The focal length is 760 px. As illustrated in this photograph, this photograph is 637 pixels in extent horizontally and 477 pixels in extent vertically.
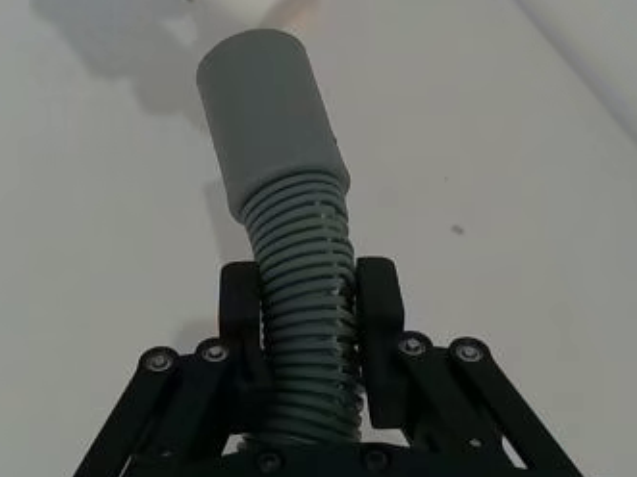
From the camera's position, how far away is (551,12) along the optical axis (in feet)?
1.411

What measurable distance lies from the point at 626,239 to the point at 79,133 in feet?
0.766

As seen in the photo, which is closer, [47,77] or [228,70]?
[228,70]

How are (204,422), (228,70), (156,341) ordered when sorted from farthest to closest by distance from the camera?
1. (156,341)
2. (228,70)
3. (204,422)

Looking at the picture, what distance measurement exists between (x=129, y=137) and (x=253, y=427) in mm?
168

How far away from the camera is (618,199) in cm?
34.7

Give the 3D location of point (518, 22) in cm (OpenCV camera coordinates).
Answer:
(10.6, -11.6, 40.4)

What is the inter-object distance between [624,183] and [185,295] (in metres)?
0.214

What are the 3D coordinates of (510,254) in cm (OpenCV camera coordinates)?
(7.7, 0.6, 31.0)

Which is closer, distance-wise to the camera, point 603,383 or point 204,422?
point 204,422

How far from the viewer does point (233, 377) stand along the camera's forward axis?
151 millimetres

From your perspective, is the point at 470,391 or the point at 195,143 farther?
the point at 195,143

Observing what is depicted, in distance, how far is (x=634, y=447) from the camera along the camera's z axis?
0.274 meters

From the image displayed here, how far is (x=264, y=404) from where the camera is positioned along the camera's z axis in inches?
6.09

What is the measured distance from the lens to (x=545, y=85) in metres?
0.379

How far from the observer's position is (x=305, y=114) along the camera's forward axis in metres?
0.173

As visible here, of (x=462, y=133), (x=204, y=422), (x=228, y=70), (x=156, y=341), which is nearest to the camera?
(x=204, y=422)

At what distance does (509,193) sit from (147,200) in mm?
155

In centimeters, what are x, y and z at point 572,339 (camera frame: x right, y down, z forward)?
(9.6, 3.8, 29.5)

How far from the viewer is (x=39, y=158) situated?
273mm

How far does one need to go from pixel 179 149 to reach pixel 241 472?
0.198 metres

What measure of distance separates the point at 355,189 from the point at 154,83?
9.4 centimetres

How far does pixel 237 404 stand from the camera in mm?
152
